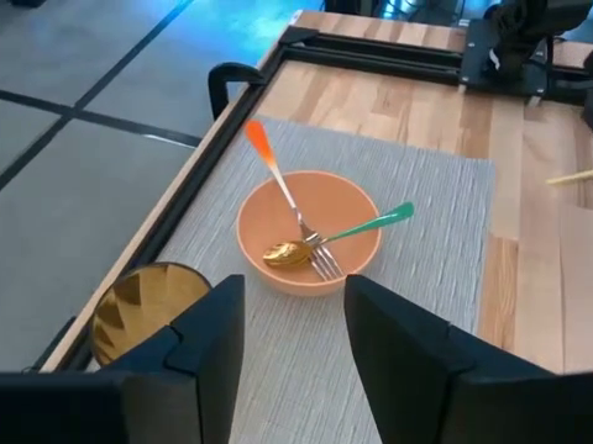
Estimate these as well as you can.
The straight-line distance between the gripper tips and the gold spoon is 336 millimeters.
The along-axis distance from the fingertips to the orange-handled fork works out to 308 millimeters.
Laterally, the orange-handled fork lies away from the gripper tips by 57 millimeters to the right.
